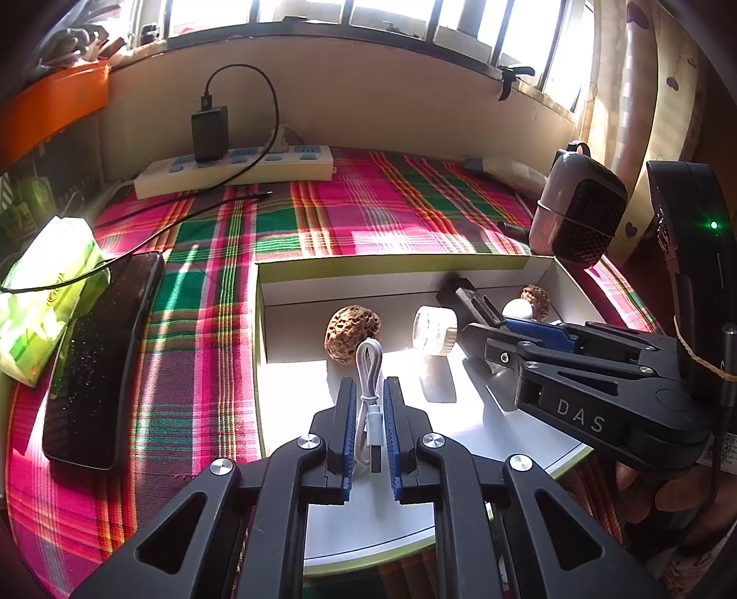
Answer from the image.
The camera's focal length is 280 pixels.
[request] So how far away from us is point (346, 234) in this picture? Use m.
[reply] 0.236
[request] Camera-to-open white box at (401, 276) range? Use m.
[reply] 0.180
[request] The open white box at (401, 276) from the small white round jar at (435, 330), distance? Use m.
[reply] 0.049
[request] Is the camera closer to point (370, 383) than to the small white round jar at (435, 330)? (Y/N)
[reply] Y.
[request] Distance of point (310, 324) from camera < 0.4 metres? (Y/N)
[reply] Y.
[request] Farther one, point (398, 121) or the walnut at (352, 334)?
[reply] point (398, 121)
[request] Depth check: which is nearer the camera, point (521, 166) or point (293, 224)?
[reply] point (293, 224)
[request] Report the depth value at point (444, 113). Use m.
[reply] 0.395
